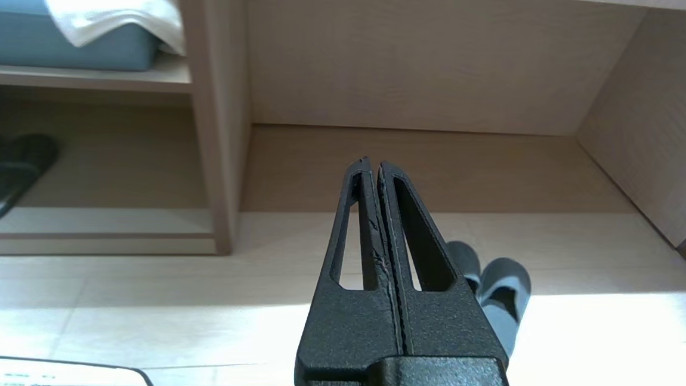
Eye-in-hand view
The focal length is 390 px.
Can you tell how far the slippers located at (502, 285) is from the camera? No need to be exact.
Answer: approx. 83 centimetres
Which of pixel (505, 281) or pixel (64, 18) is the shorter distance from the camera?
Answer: pixel (64, 18)
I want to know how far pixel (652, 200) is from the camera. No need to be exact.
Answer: approx. 110 centimetres
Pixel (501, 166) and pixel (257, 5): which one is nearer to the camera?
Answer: pixel (257, 5)
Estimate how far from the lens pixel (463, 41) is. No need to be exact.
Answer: approx. 114 centimetres
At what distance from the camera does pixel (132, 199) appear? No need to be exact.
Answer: approx. 88 centimetres
